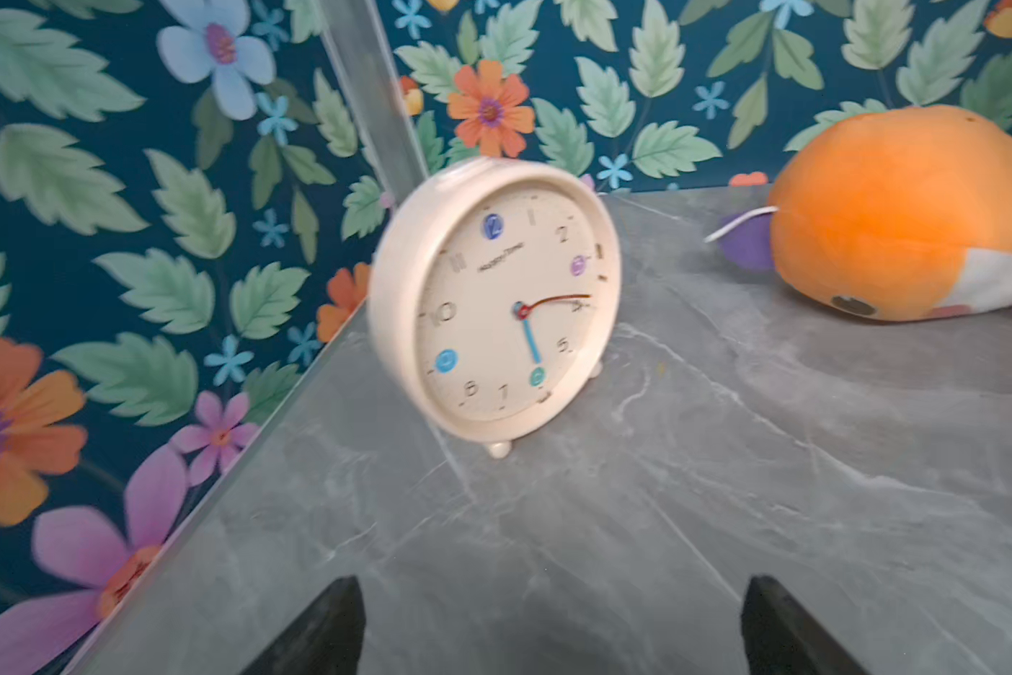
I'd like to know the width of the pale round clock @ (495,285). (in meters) 0.118 meters
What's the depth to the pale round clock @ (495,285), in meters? 0.216 meters
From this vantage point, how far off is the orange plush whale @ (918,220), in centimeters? 20.9 centimeters
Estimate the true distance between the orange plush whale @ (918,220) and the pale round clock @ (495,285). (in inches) 7.4 inches
